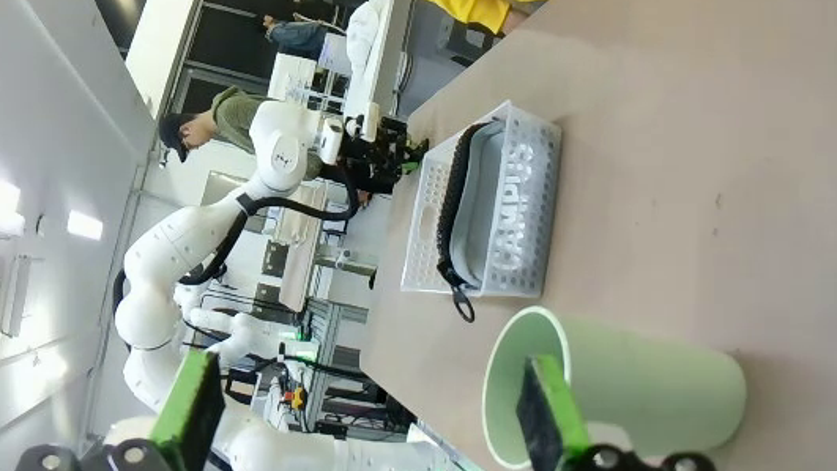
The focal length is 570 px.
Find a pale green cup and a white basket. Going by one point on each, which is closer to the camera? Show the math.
Pale green cup: pixel (628, 396), depth ≈ 25.1 cm
White basket: pixel (525, 194), depth ≈ 58.5 cm
Compare the depths: 25.1 < 58.5
Closer: pale green cup
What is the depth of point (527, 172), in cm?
58.8
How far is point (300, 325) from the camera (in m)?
2.676
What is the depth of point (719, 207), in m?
0.345
